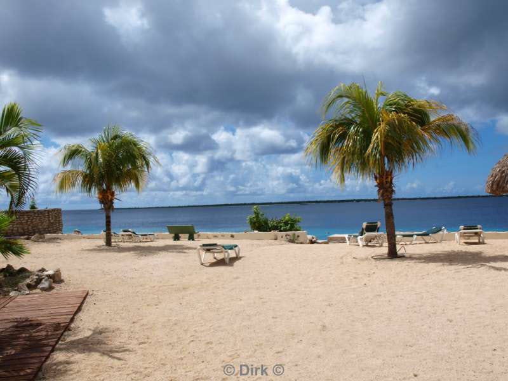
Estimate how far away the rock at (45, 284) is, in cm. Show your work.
Endpoints: (37, 286), (53, 286)
Physical size ≈ 28.5 cm
Apparent size = 53 − 37 = 16 px
Focal length ≈ 380 px
Depth = focal length × physical size / apparent size = 380 × 28.5 / 16 = 676.9 cm
